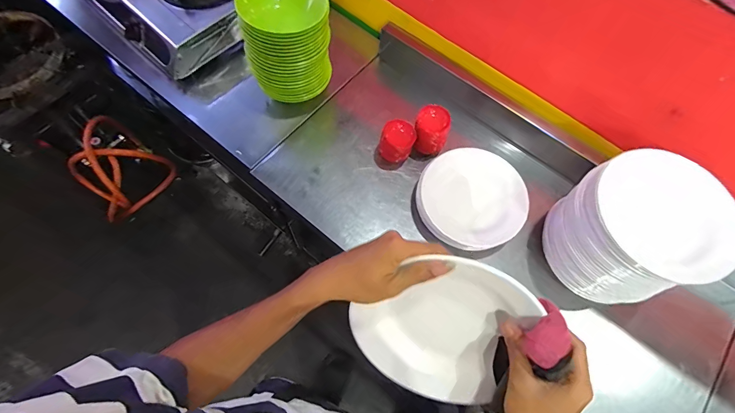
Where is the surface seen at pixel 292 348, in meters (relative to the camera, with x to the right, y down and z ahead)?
(-0.295, 0.559, 1.456)

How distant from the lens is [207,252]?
1.836 m

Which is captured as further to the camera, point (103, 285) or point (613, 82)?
point (103, 285)

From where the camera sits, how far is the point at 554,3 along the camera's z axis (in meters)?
0.736

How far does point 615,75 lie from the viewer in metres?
0.740

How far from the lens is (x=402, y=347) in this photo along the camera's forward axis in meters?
0.472

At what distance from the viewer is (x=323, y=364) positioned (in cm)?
147.2

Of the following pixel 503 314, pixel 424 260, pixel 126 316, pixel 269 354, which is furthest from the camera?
pixel 126 316

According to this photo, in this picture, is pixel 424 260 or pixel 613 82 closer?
pixel 424 260

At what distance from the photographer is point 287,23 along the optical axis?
0.735 m

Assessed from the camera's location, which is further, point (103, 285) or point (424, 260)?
point (103, 285)

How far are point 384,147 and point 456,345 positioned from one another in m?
0.517

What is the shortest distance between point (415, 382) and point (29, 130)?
1.336 m

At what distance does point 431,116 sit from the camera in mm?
797

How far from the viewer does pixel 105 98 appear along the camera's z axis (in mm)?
1264

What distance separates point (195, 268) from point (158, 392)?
1624mm

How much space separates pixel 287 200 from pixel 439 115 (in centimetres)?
38.5

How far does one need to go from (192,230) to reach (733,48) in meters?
1.969

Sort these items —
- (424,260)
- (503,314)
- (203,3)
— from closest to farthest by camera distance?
(424,260) < (503,314) < (203,3)

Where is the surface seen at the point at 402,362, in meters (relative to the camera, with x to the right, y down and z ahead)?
(0.046, 0.201, 0.478)

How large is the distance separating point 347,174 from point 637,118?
0.607 m

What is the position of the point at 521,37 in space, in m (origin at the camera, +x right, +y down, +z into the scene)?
(0.332, -0.363, 0.797)

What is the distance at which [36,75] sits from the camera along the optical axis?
1.036 metres
